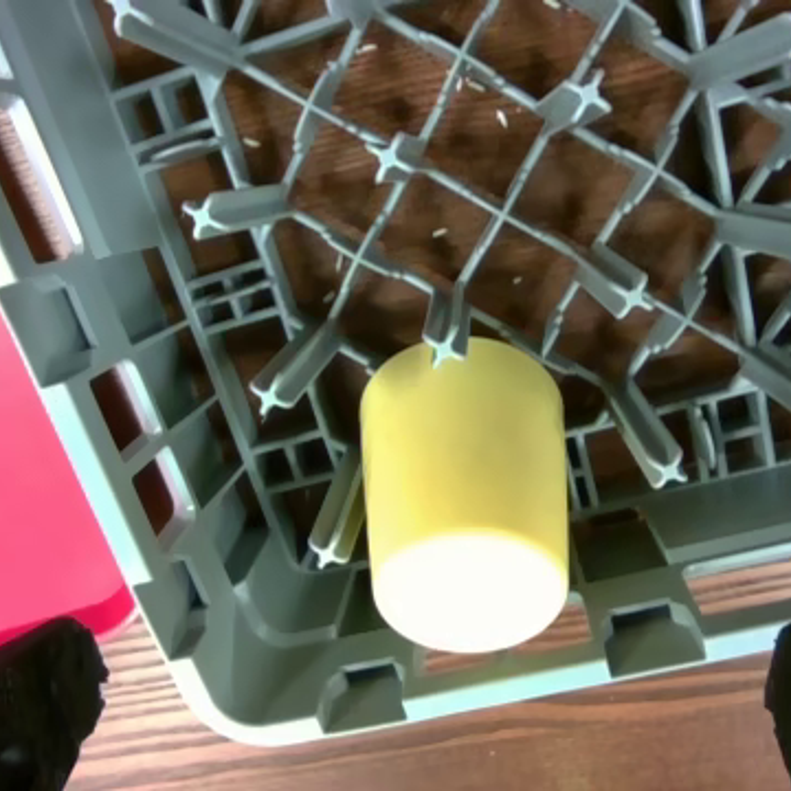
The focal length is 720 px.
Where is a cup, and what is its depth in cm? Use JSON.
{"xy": [460, 484], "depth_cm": 20.4}
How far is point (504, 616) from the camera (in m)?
0.207
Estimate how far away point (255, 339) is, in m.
0.289
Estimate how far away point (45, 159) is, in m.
0.216
